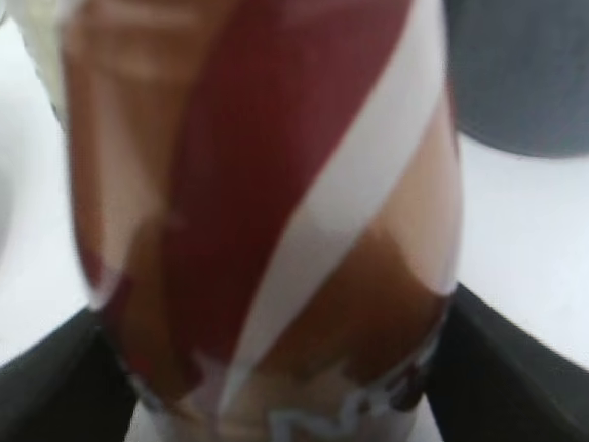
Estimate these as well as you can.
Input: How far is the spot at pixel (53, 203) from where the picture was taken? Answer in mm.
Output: 172 millimeters
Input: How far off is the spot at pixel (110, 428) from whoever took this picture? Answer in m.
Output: 0.098 meters
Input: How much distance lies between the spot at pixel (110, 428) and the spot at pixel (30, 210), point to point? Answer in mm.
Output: 101 millimeters
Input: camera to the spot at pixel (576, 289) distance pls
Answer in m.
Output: 0.140 meters
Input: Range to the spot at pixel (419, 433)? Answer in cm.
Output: 11.8 centimeters
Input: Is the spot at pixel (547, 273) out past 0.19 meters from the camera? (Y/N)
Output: N
